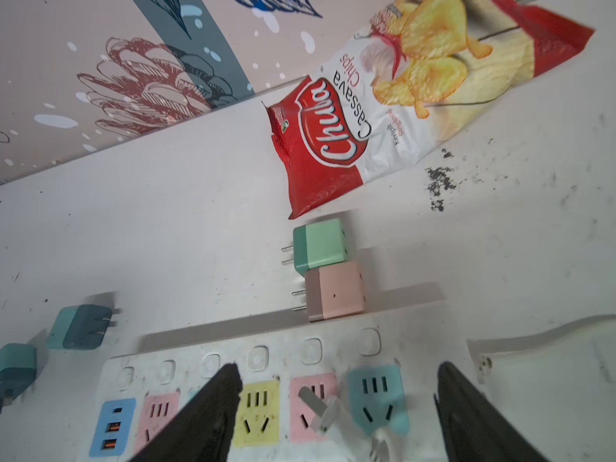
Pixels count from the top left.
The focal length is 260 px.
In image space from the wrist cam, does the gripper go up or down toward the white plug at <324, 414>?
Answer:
Go down.
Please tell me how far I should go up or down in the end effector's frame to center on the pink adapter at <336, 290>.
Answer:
In the gripper frame, the vertical correction needed to align with the pink adapter at <336, 290> is 4.6 centimeters down.
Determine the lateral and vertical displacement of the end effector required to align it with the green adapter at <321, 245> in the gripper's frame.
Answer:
The gripper should go 1.2 centimeters to the left and 2.8 centimeters down.
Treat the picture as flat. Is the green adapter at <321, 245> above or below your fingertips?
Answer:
The green adapter at <321, 245> appears above the fingertips in the picture.
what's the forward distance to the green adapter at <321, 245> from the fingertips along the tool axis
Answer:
Still 13.2 centimeters.
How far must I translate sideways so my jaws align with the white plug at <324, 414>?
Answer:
It comes to 0.6 centimeters to the left.
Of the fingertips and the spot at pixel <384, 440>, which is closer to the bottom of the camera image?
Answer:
The spot at pixel <384, 440> is closer to the bottom edge than the fingertips.
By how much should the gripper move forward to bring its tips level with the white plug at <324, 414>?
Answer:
That'd be 2.0 centimeters.
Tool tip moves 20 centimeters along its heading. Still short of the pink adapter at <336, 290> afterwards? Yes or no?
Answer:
No.
